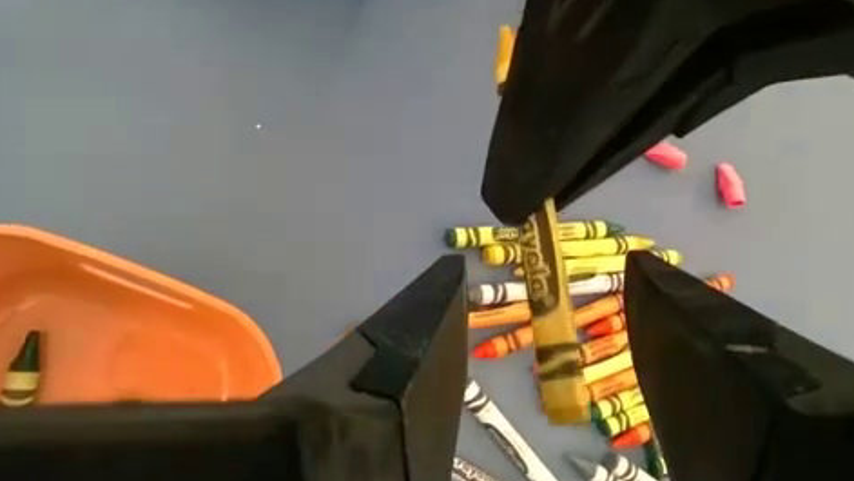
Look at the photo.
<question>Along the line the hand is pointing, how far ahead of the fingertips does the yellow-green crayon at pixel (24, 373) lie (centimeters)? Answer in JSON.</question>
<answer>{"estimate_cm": 5.8}</answer>
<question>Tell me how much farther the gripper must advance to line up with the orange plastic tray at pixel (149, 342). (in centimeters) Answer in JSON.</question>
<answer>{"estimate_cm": 7.8}</answer>
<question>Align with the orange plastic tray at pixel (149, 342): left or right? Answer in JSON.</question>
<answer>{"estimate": "left"}</answer>
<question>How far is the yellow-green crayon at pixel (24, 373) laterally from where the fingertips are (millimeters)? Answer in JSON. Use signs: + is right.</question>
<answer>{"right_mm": -159}</answer>
